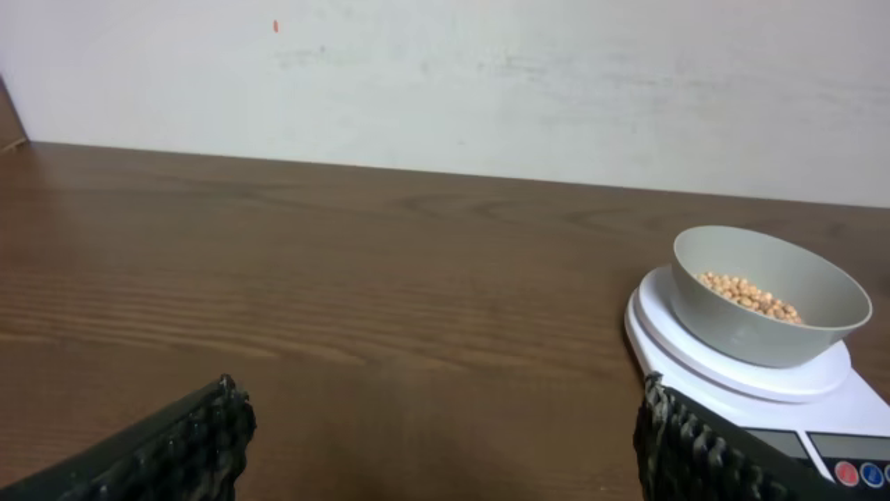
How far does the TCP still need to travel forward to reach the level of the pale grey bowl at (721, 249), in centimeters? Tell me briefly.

Looks like 25.1 cm.

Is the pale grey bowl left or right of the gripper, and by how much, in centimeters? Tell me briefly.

Roughly 21.6 cm to the right.

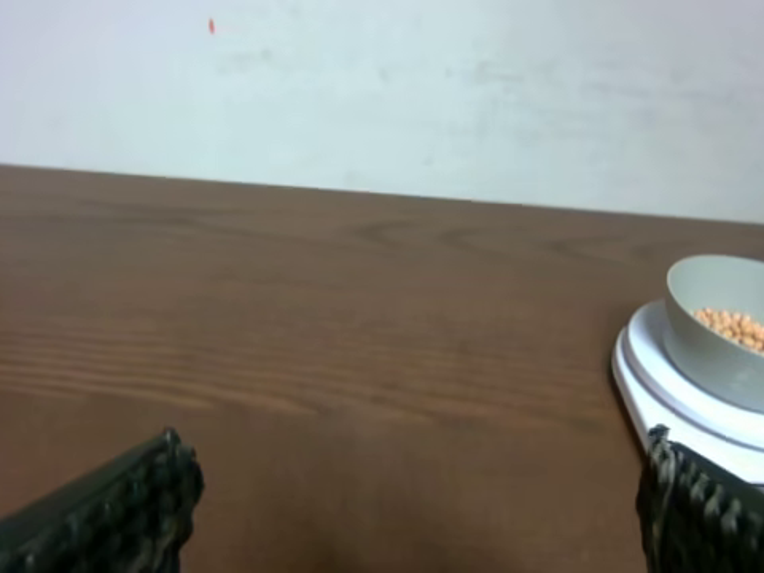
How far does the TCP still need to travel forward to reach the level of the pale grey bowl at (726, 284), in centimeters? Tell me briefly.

Looks like 25.5 cm.

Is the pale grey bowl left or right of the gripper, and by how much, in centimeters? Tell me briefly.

Roughly 21.2 cm to the right.

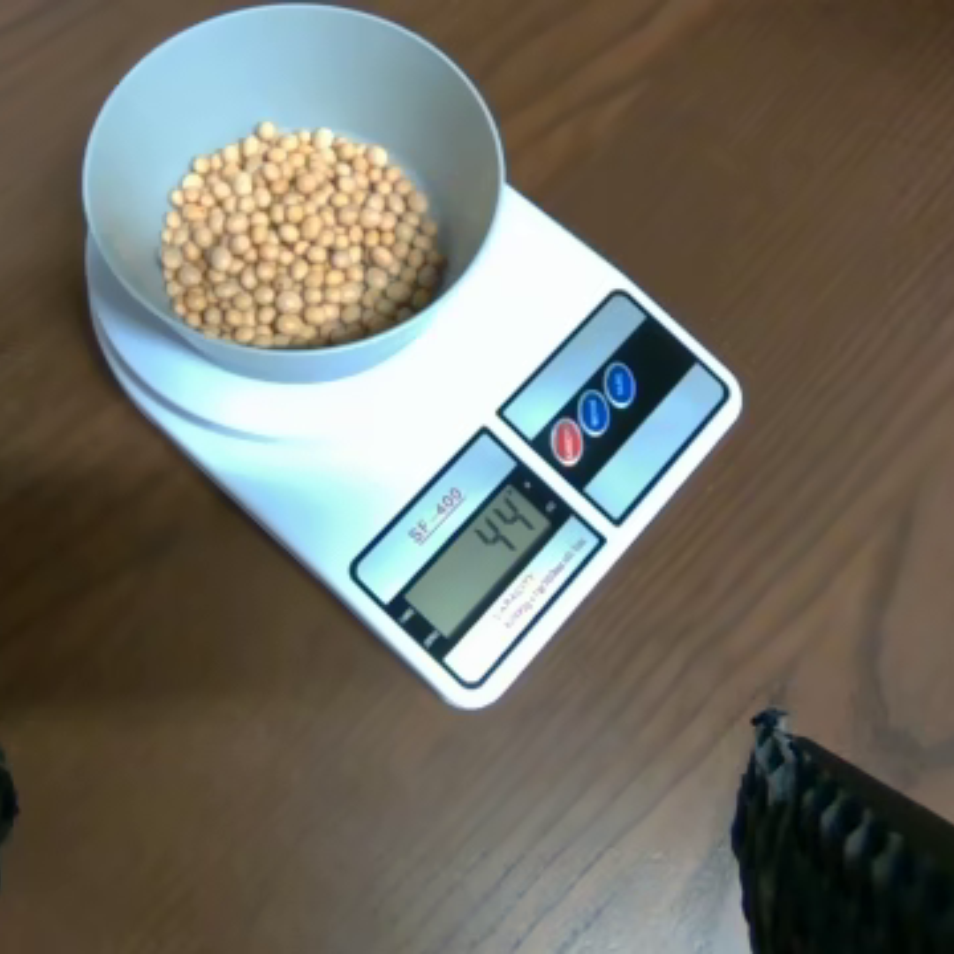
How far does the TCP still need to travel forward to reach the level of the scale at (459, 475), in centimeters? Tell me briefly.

Looks like 18.4 cm.

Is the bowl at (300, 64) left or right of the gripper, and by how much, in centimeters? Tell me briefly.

Roughly 2.6 cm to the left.

